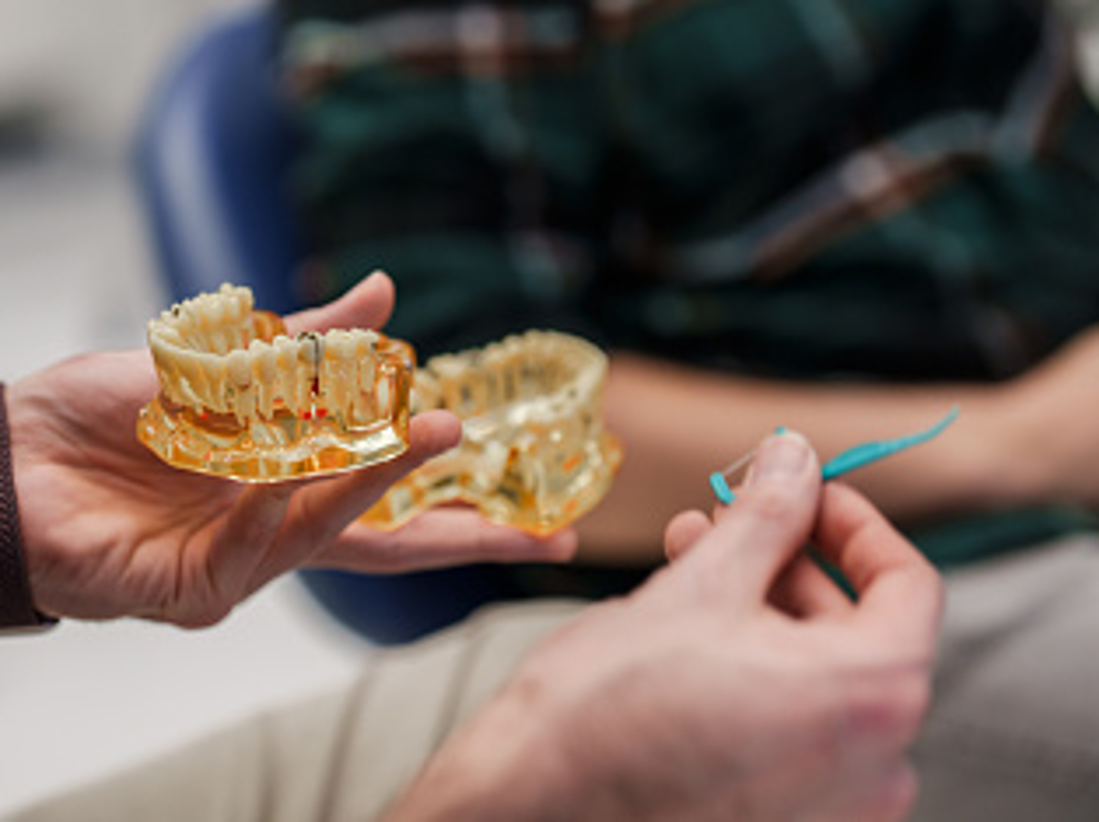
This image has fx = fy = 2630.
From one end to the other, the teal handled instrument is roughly 3.0 inches.
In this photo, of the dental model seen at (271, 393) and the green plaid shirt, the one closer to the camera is the dental model.
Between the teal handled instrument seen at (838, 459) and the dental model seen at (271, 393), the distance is 6.9 inches.
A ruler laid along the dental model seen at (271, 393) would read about 2.8 inches.
